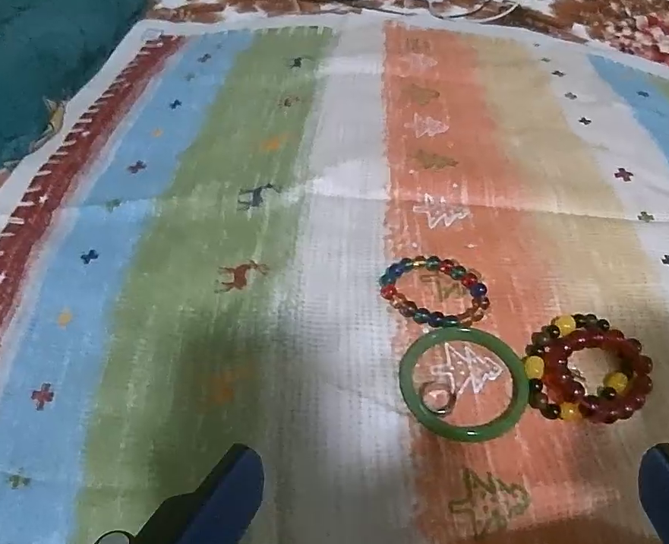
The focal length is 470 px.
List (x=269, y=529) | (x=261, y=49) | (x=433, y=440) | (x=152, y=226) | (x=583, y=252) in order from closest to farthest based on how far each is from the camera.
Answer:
(x=269, y=529), (x=433, y=440), (x=583, y=252), (x=152, y=226), (x=261, y=49)

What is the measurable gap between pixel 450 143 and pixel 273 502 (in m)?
0.339

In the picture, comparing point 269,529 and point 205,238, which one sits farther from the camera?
point 205,238

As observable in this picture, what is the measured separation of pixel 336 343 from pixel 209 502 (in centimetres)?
19.0

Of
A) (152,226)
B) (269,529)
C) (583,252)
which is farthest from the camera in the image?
(152,226)

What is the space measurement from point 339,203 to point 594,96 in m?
0.397

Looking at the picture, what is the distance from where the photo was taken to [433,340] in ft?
0.892

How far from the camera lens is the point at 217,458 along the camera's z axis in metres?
0.225

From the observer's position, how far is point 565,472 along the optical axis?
21.0cm

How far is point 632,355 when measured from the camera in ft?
0.811

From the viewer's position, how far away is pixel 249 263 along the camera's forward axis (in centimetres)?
31.7

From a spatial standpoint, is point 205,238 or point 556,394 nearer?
point 556,394

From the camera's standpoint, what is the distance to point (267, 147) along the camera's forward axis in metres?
0.411

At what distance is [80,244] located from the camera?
34.1cm

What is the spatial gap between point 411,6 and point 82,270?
64.6 cm

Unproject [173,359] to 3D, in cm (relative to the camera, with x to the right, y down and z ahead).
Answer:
(-9.9, 4.9, 26.7)

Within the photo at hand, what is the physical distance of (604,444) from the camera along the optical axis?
21.8cm

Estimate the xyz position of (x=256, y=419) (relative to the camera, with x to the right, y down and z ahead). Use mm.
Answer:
(-44, 77, 240)

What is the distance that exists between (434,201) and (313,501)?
0.242 meters

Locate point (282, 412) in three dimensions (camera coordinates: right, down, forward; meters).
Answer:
(-0.030, 0.074, 0.243)

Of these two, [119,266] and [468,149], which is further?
[468,149]

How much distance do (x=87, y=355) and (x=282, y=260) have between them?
14.8 centimetres

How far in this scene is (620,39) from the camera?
26.25 inches
